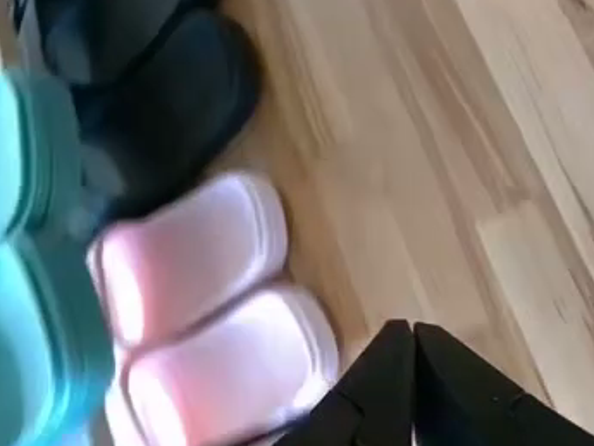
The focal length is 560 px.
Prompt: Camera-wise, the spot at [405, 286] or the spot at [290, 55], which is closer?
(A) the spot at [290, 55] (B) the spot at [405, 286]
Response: B

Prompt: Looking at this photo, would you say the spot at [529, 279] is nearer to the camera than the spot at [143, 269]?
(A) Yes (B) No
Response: A

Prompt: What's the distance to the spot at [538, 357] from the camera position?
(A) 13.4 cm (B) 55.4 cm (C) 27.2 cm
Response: C

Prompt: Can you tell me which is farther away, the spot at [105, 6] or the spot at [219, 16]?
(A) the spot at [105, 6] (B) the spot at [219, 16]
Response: A

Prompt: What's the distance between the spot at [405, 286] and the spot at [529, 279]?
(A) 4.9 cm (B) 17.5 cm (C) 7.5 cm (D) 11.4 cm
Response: C

